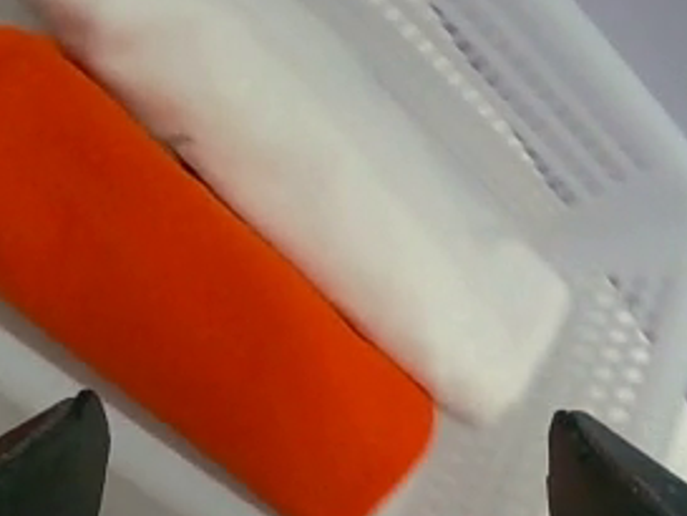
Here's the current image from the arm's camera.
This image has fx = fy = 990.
Estimate how far from the lens the spot at x=157, y=509 is. I need it in mm. Don't use digits. three hundred eighty-four millimetres
Estimate how far from the lens the spot at x=275, y=373 is. I need it in mm. Don't use digits. three hundred forty-eight millimetres
Estimate how far from the lens the spot at x=481, y=356 is. I need it in mm. Don't use digits. three hundred ninety-nine millimetres
